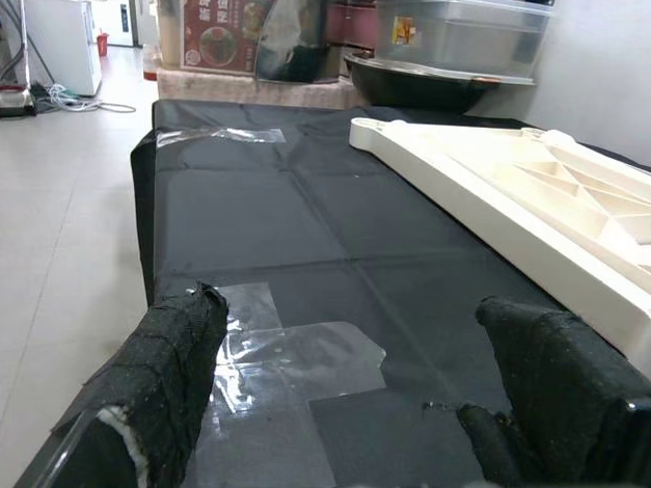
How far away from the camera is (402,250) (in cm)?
37.8

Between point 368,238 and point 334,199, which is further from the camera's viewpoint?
point 334,199

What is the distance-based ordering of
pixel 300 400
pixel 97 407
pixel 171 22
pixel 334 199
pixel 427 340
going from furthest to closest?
pixel 171 22, pixel 334 199, pixel 427 340, pixel 300 400, pixel 97 407

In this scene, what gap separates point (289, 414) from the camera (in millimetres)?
212

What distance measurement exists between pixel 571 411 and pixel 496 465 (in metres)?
0.02

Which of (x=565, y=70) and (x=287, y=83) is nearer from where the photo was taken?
(x=565, y=70)

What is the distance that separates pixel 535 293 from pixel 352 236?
0.16m

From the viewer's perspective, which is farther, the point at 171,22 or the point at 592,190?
the point at 171,22

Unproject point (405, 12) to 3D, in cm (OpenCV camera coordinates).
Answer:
(17.2, -49.6, 90.9)

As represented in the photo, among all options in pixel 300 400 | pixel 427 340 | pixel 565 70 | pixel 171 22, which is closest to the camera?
pixel 300 400

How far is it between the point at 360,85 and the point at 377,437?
89.0 cm

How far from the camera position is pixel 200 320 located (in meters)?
0.09

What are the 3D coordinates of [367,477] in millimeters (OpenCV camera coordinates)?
(19, 104, 188)

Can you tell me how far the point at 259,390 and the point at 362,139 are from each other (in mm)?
476

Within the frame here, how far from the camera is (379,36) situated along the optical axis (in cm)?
101.5

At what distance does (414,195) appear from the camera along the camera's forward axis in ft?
1.64

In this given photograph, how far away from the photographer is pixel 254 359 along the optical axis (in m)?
0.24

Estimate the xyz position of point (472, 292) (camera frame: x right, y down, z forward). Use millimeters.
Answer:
(116, 38, 334)

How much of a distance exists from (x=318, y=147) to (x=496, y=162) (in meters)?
0.24

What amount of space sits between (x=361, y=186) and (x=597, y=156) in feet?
1.31

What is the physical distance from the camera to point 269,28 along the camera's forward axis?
104.7 centimetres

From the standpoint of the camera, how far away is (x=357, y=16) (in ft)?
3.62

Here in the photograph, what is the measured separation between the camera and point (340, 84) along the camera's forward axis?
1.14 metres
